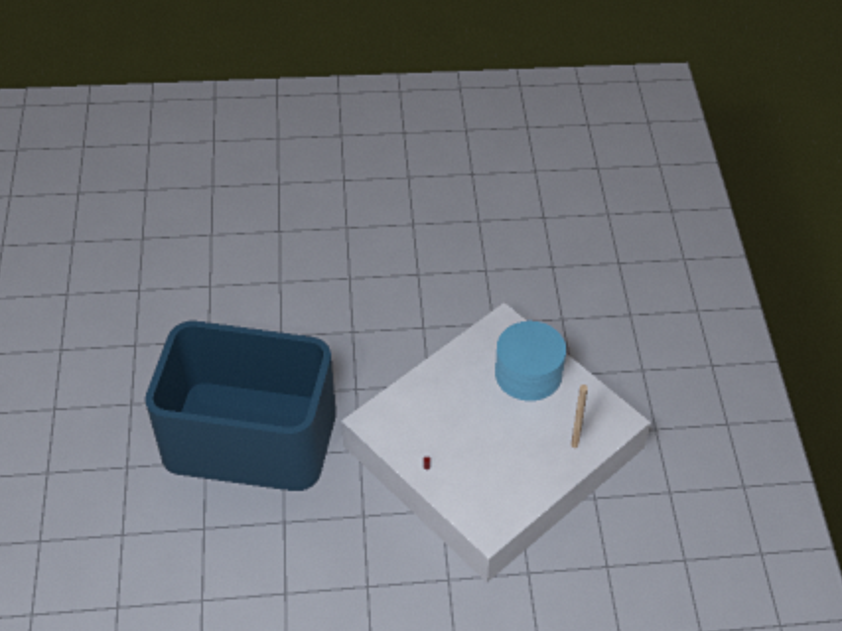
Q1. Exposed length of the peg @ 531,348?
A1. 3 centimeters

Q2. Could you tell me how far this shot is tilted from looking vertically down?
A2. 39 degrees

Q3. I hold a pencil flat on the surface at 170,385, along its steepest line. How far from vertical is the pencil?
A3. 0 degrees

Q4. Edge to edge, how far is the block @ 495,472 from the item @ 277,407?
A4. 1 centimeter

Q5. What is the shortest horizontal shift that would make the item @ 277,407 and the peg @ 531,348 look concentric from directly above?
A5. 20 centimeters

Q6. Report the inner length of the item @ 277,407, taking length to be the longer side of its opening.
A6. 10 centimeters

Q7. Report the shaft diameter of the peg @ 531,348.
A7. 5 centimeters

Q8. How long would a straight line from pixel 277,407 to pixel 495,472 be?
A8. 17 centimeters

